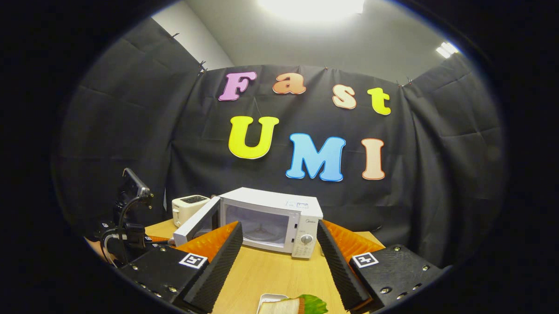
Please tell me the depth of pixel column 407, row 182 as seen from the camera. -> about 723 mm
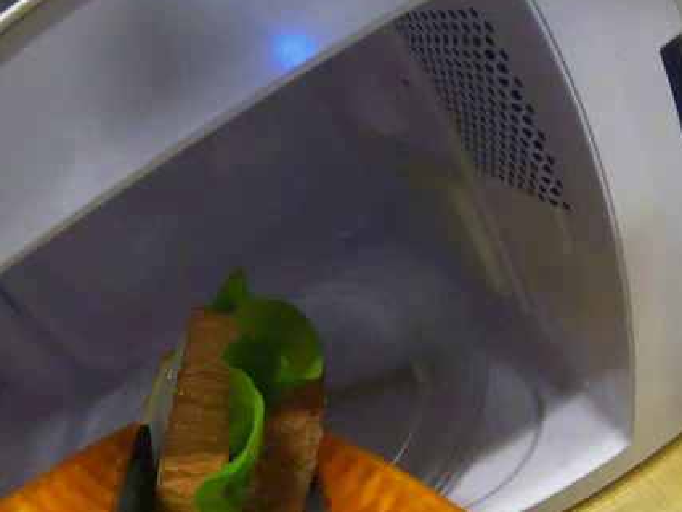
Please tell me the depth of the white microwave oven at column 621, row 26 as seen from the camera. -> about 79 mm
